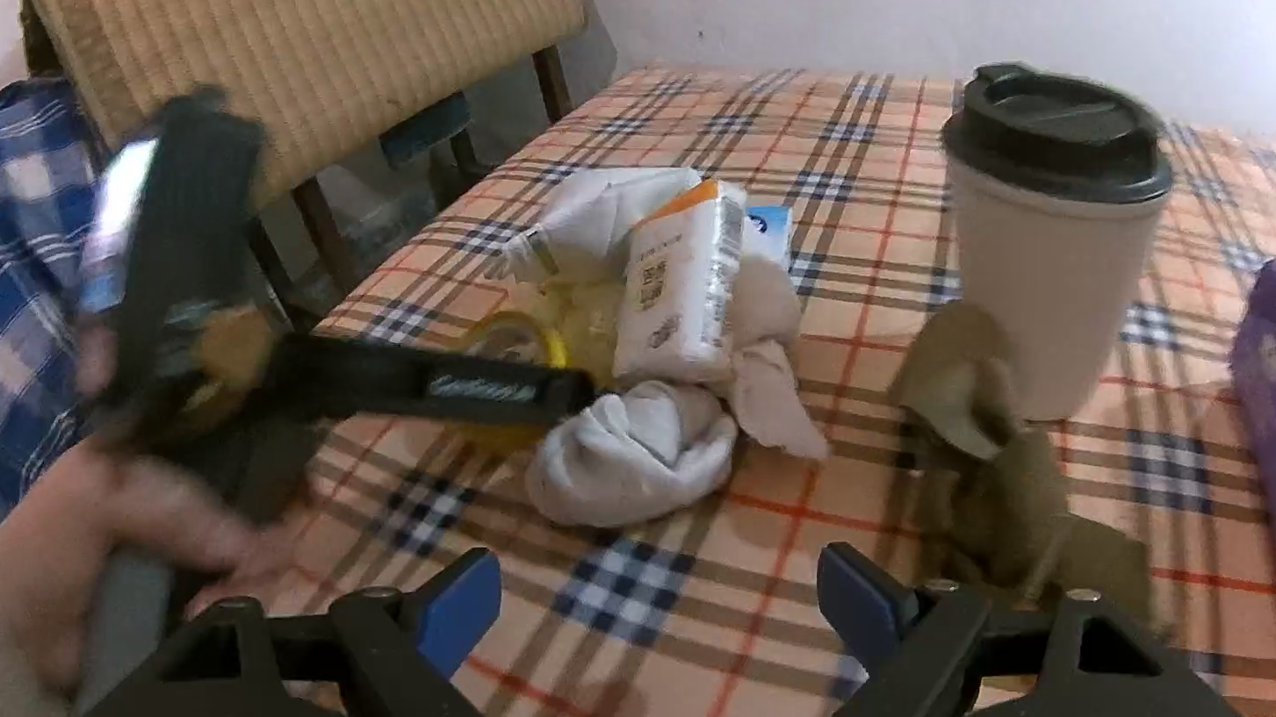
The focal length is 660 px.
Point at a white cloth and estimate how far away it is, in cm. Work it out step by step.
Pixel: (647, 451)
Edges: (527, 488), (734, 423)
Size in the image = √((734 - 527)² + (488 - 423)²) = 217 px
True size ≈ 7.9 cm
Distance from the camera = focal length · true size / size in the image = 660 · 7.9 / 217 = 24.0 cm
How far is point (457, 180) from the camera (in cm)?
148.8
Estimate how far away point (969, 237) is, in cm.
20.7
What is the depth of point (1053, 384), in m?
0.223
